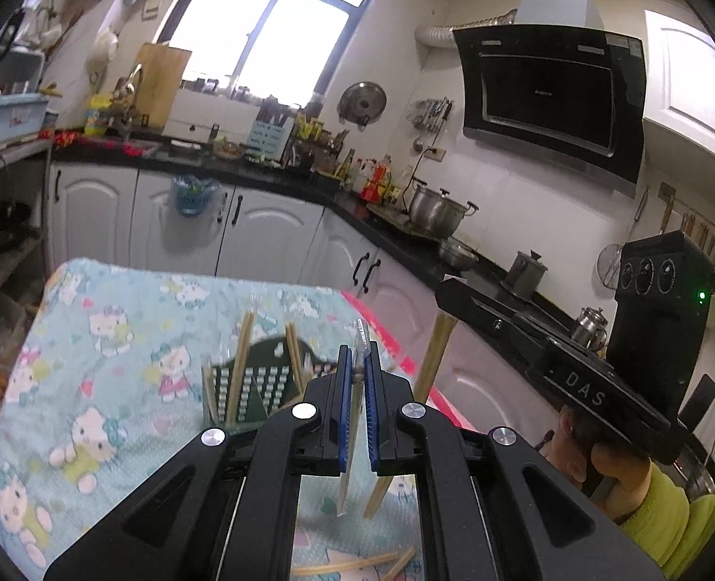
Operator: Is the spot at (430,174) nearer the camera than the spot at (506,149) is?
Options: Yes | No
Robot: No
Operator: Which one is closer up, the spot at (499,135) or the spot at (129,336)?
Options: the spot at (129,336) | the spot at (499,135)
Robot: the spot at (129,336)
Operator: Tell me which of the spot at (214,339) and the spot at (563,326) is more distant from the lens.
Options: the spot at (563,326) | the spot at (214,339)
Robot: the spot at (563,326)
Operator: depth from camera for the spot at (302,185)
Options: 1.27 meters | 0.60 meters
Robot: 1.27 meters
